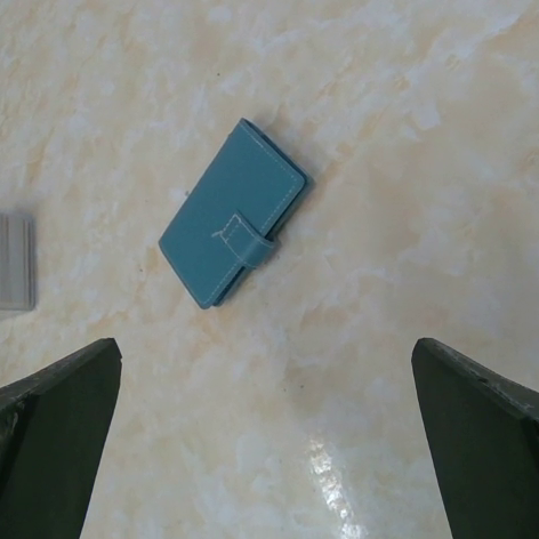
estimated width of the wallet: 11 cm
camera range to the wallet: 31 cm
